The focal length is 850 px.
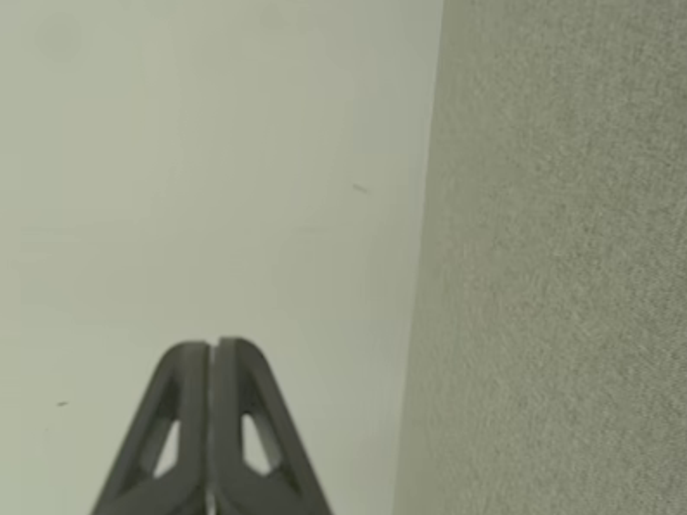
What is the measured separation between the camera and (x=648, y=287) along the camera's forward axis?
24.5cm

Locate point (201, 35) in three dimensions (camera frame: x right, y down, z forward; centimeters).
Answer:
(-9.8, -15.3, 57.9)

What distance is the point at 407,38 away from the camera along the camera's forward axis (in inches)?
23.77

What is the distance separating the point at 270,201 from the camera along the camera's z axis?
0.641 metres

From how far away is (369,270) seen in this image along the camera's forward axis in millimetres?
679

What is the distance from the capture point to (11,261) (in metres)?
0.627

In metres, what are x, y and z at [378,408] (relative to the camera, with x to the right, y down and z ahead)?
(0.029, 0.130, 0.735)

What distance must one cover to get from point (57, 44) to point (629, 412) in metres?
0.457

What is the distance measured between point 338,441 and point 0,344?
0.298 metres

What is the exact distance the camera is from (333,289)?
0.681 meters

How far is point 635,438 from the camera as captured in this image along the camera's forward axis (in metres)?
0.254

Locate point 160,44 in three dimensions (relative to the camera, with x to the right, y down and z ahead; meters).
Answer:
(-0.126, -0.148, 0.577)

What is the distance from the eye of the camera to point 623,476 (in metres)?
0.259

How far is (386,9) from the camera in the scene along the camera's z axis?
593 millimetres
